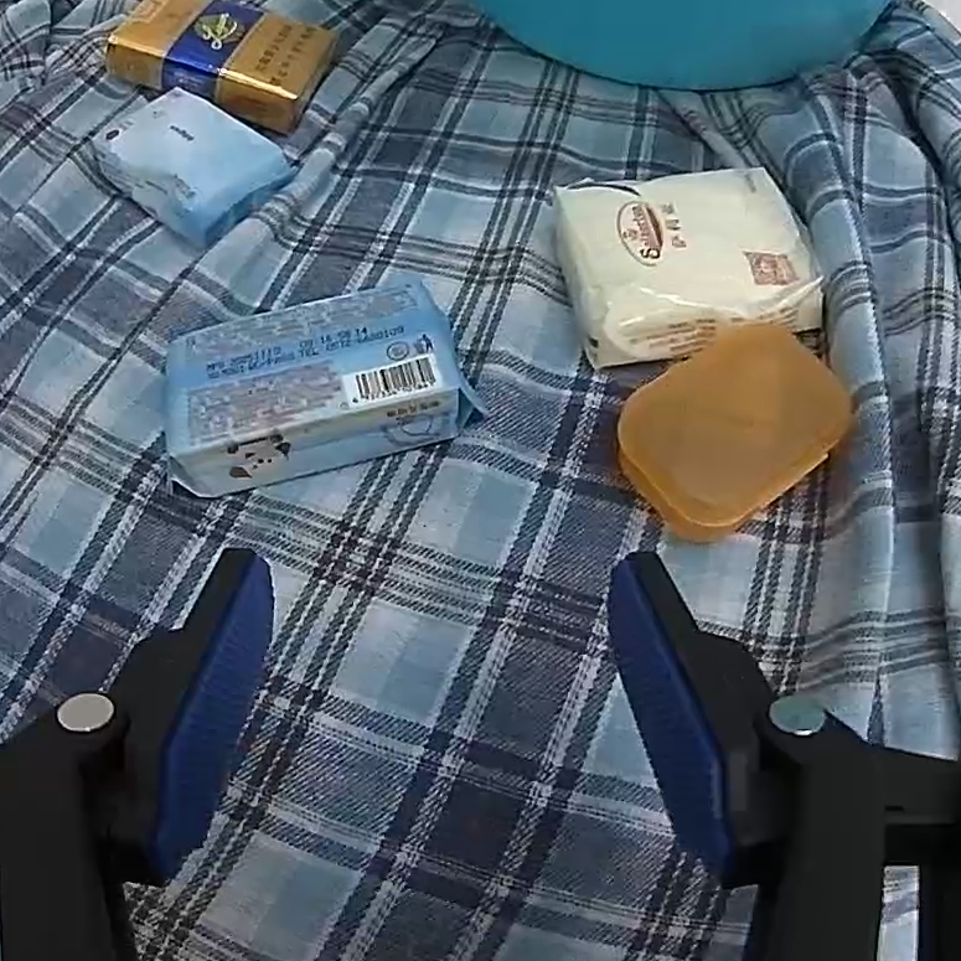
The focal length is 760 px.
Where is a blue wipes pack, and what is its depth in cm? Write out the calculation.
Location: (319, 386)
Endpoints: (164, 429), (456, 349)
Apparent size = √((456 - 164)² + (429 - 349)²) = 303 px
Real size ≈ 7.8 cm
Depth = focal length × real size / apparent size = 760 × 7.8 / 303 = 19.6 cm
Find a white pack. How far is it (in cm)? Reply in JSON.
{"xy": [685, 262], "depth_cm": 20.9}
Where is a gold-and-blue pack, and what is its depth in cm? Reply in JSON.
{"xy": [226, 57], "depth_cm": 27.9}
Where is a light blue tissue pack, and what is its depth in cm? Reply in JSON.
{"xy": [195, 163], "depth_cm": 24.7}
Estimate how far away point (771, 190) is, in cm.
22.5
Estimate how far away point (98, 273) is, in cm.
25.0
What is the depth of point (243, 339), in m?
0.202
